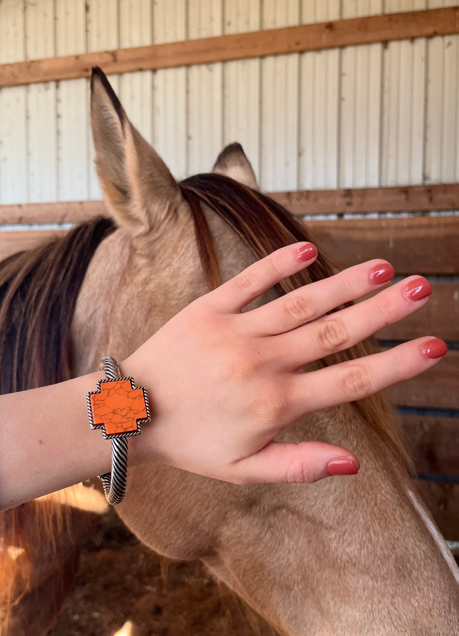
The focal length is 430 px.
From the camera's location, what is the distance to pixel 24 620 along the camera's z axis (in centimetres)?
124

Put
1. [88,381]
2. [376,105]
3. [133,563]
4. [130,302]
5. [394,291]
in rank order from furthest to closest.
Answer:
[376,105]
[133,563]
[130,302]
[88,381]
[394,291]

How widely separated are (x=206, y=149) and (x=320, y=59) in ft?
2.86

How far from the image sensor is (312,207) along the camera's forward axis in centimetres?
260

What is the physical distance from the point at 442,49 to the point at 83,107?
2.39 meters

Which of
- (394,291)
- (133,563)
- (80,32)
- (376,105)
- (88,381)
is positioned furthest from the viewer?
(80,32)

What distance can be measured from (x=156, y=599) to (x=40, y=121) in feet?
10.7

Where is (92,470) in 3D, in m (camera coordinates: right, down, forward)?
(-0.15, 0.17, 0.47)

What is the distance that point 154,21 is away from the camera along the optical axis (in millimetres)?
2877

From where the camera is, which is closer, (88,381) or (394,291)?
(394,291)

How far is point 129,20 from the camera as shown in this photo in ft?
9.62

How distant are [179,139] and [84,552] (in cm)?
256

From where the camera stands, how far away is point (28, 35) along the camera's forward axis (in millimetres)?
3188

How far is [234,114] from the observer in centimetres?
279

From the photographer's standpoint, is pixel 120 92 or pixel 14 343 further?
pixel 120 92

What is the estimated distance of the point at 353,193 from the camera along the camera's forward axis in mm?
2549

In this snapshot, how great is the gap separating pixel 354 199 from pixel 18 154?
8.52 feet

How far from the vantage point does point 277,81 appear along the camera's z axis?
268 cm

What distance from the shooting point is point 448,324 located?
7.77 feet

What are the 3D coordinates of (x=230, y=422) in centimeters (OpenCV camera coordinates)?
(0, 11, 44)

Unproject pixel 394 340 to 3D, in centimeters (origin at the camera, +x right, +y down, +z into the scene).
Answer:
(96, 13, 249)

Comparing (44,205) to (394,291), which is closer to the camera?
(394,291)

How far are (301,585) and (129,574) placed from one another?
1.69 meters
